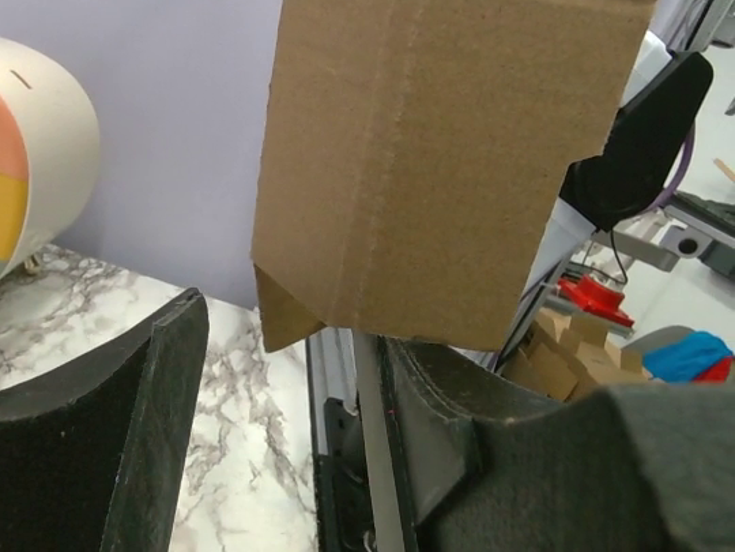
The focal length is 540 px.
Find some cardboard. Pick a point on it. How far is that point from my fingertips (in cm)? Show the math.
Where the fingertips would meet: pixel (278, 298), depth: about 14.9 cm
Cardboard: pixel (460, 34), depth: about 8.2 cm
Forward = object depth - fingertip depth = 8.2 - 14.9 = -6.7 cm
Right of the fingertips: about 3.1 cm
Down from the fingertips: about -4.9 cm
Straight-line distance = sqrt(forward^2 + right^2 + down^2) = sqrt((-6.7)^2 + 3.1^2 + (-4.9)^2) = 8.9 cm
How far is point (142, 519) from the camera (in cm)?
8.9
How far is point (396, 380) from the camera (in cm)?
8.6
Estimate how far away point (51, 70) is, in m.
0.55
